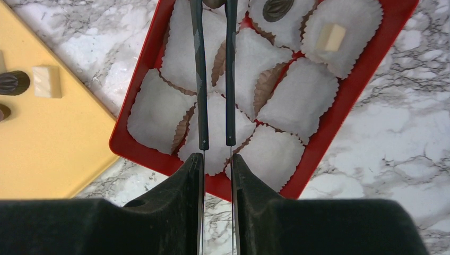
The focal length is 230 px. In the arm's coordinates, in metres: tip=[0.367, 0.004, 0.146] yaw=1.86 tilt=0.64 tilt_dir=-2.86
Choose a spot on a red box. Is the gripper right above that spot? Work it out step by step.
Red box: pixel (164, 163)
Where the gripper would land: (221, 119)
Gap right in the picture ≈ -0.061 m
Gap up in the picture ≈ -0.039 m
Picture right, in the arm's axes = (cos(yaw), sin(yaw)) = (cos(1.86), sin(1.86)) = (-0.285, 0.958)
Picture up, in the arm's axes = (-sin(yaw), cos(yaw)) = (-0.958, -0.285)
Move = gap right * picture right + gap up * picture up = -0.061 * (-0.285, 0.958) + (-0.039) * (-0.958, -0.285) = (0.055, -0.047) m
New position = tip + move = (0.367, 0.004) + (0.055, -0.047) = (0.422, -0.043) m
Distance to move = sqrt(0.055^2 + (-0.047)^2) = 0.072 m
Lined up (within 0.02 m)? 0.072 >= 0.02, so no
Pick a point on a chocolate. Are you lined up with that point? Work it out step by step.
Chocolate: pixel (14, 79)
Where the gripper would land: (221, 119)
Gap right in the picture ≈ -0.224 m
Gap up in the picture ≈ 0.050 m
Picture right, in the arm's axes = (cos(yaw), sin(yaw)) = (cos(1.86), sin(1.86)) = (-0.285, 0.958)
Picture up, in the arm's axes = (-sin(yaw), cos(yaw)) = (-0.958, -0.285)
Move = gap right * picture right + gap up * picture up = -0.224 * (-0.285, 0.958) + 0.050 * (-0.958, -0.285) = (0.016, -0.229) m
New position = tip + move = (0.367, 0.004) + (0.016, -0.229) = (0.383, -0.225) m
Distance to move = sqrt(0.016^2 + (-0.229)^2) = 0.230 m
Lined up (within 0.02 m)? 0.230 >= 0.02, so no
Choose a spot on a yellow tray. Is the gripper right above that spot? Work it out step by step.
Yellow tray: pixel (57, 154)
Where the gripper would land: (221, 119)
Gap right in the picture ≈ -0.207 m
Gap up in the picture ≈ -0.042 m
Picture right, in the arm's axes = (cos(yaw), sin(yaw)) = (cos(1.86), sin(1.86)) = (-0.285, 0.958)
Picture up, in the arm's axes = (-sin(yaw), cos(yaw)) = (-0.958, -0.285)
Move = gap right * picture right + gap up * picture up = -0.207 * (-0.285, 0.958) + (-0.042) * (-0.958, -0.285) = (0.099, -0.186) m
New position = tip + move = (0.367, 0.004) + (0.099, -0.186) = (0.466, -0.182) m
Distance to move = sqrt(0.099^2 + (-0.186)^2) = 0.211 m
Lined up (within 0.02 m)? 0.211 >= 0.02, so no
